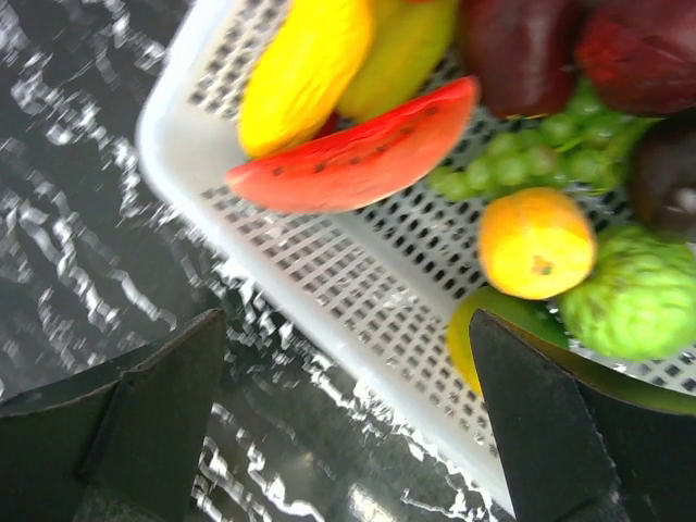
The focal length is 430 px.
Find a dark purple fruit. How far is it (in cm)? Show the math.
Location: (660, 184)
Opposite edges: (661, 121), (661, 235)
Size in the image = 235 - 121 = 114 px
Real size ≈ 5.3 cm
Depth = focal length * real size / size in the image = 430 * 5.3 / 114 = 20.0 cm
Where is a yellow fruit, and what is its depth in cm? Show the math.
Location: (537, 247)
Opposite edges: (537, 188), (537, 298)
Size in the image = 298 - 188 = 110 px
Real size ≈ 6.0 cm
Depth = focal length * real size / size in the image = 430 * 6.0 / 110 = 23.5 cm
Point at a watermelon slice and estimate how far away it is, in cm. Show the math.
Location: (344, 171)
Opposite edges: (255, 204), (468, 120)
Size in the image = sqrt((468 - 255)^2 + (204 - 120)^2) = 229 px
Real size ≈ 13.7 cm
Depth = focal length * real size / size in the image = 430 * 13.7 / 229 = 25.7 cm
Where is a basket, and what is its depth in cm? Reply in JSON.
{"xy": [373, 280], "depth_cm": 28.5}
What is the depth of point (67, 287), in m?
0.416
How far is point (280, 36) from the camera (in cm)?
22.9
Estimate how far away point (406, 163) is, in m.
0.269
